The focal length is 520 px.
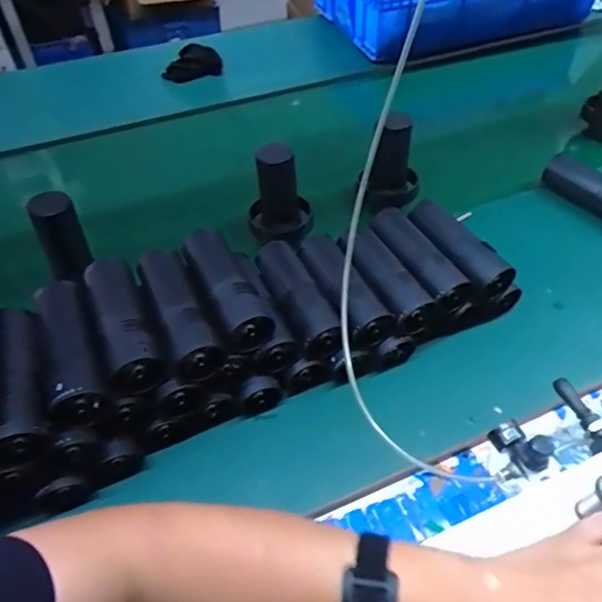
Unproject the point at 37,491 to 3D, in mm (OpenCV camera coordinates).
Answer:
(-266, 192, 521)

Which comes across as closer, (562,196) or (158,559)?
(158,559)

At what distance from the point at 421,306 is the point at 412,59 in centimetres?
87.7

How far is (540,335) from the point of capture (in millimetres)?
702

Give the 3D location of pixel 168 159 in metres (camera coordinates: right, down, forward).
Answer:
(-0.290, -0.307, 1.126)

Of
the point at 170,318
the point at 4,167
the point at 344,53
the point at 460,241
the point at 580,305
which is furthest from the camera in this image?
the point at 344,53

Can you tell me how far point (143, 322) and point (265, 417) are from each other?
19.2cm

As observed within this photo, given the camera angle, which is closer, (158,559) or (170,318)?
(158,559)

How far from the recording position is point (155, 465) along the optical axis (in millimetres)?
591

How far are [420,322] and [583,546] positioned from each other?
1.082 ft

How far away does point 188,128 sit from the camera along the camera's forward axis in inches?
42.89

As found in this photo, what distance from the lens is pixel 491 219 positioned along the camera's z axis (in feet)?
2.842

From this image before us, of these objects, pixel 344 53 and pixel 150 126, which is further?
pixel 344 53

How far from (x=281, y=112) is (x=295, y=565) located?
98.7 cm

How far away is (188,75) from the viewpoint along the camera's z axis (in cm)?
123.0

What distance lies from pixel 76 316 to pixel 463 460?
1.533 ft

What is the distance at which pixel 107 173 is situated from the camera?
111.0cm

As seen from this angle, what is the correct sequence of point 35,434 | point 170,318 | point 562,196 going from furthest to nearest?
point 562,196 → point 170,318 → point 35,434

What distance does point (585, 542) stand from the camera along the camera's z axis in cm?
33.2

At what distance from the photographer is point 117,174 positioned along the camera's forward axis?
1.117 m

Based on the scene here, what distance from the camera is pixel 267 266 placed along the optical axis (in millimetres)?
669

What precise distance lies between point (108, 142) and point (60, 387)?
2.297 ft

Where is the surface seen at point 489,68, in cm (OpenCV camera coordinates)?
(50.9, -62.8, 139.3)
